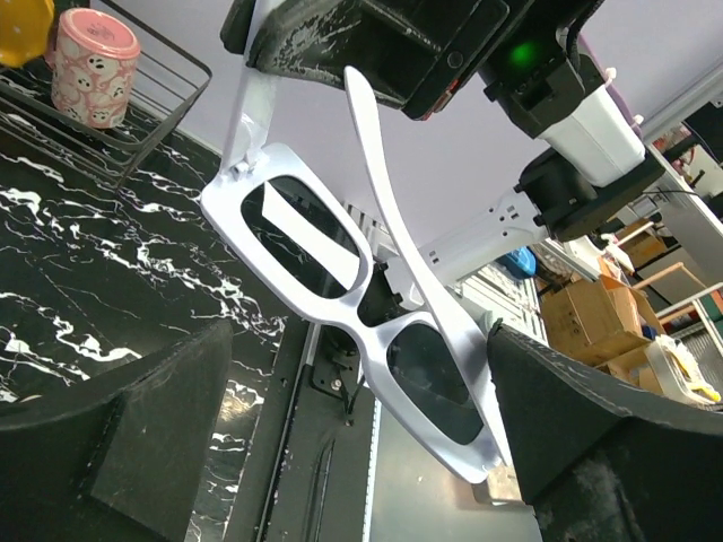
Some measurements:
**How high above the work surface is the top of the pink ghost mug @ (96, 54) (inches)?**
5.5 inches

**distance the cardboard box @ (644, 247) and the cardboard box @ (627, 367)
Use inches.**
82.4 inches

